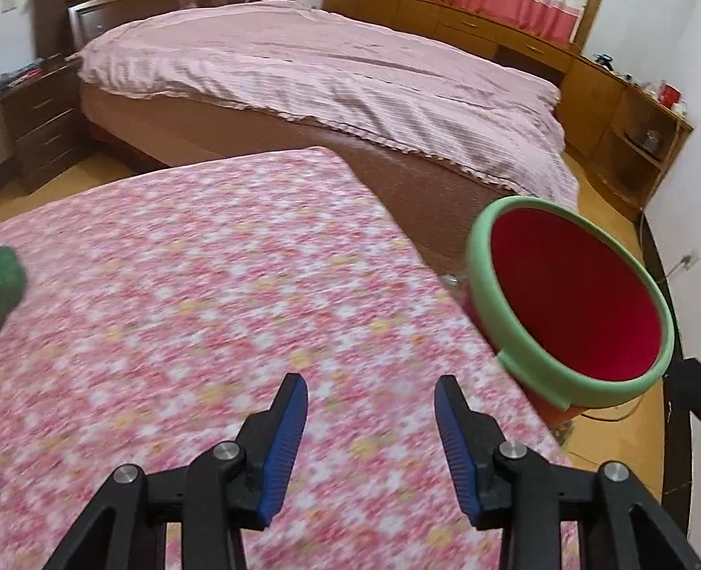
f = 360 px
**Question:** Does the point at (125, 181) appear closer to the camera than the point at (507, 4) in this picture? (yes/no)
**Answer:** yes

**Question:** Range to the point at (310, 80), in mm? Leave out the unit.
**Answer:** 807

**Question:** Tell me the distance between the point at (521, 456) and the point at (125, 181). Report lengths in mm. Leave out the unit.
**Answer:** 418

